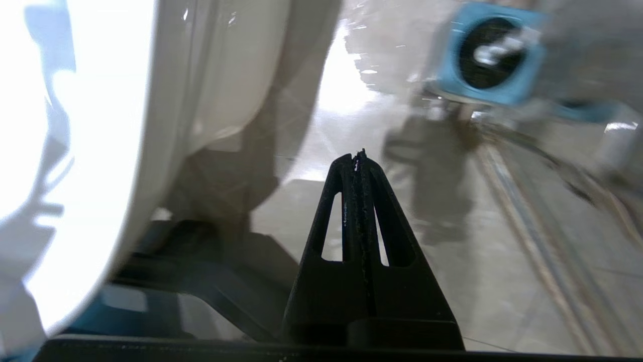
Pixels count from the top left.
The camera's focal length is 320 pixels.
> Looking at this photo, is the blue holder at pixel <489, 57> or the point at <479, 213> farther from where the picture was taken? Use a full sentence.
Of the blue holder at pixel <489, 57> and the point at <479, 213>, the one farther from the camera is the point at <479, 213>.
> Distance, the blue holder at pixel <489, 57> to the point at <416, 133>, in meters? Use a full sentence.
The direct distance between the blue holder at pixel <489, 57> and the point at <416, 133> works out to 0.202m.
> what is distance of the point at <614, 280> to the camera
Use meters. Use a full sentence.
Seen from the camera, the point at <614, 280> lies at a depth of 0.522m.
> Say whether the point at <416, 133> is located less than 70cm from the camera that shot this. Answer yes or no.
Yes
